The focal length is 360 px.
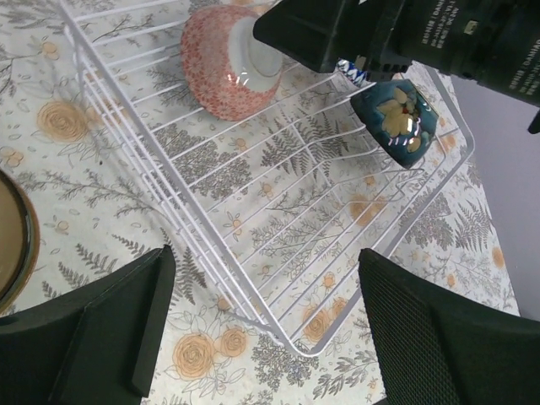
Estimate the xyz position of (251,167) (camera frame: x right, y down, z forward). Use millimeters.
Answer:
(-22, -40, 414)

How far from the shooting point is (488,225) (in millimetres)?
691

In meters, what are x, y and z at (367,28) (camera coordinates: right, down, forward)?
(0.063, -0.112, 0.233)

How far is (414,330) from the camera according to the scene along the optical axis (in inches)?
3.59

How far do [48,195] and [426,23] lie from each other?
12.01 inches

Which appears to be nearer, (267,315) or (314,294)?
(267,315)

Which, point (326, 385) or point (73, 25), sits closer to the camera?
point (73, 25)

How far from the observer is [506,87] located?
8.49 inches

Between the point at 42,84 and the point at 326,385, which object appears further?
the point at 326,385

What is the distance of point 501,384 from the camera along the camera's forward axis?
2.29 inches

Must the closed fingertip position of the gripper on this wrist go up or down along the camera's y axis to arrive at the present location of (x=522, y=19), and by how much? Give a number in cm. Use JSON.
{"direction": "up", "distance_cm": 11.9}

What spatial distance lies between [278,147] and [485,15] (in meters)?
0.27

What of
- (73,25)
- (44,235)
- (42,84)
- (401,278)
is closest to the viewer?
(401,278)

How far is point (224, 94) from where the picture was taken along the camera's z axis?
346 millimetres

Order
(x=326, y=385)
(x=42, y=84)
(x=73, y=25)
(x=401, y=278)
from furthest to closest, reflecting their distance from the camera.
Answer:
1. (x=326, y=385)
2. (x=42, y=84)
3. (x=73, y=25)
4. (x=401, y=278)

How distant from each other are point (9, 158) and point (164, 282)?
0.23 meters

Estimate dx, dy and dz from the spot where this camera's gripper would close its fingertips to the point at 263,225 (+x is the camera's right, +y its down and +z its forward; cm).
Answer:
(-0.5, 0.6, 25.5)

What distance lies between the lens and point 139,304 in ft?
0.36

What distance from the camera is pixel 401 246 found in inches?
20.83

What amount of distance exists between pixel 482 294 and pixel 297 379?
414 mm

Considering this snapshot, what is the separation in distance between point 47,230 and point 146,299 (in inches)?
8.74

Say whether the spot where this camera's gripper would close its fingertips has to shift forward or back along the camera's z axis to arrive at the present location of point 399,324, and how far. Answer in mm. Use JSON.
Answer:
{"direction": "back", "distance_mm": 47}

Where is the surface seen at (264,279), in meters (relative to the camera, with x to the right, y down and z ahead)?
(-0.006, 0.083, 0.387)

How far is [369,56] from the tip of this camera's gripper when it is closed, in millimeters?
160

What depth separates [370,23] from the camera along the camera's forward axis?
0.23 metres

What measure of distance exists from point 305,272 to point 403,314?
11.64 inches

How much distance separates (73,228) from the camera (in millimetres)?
298
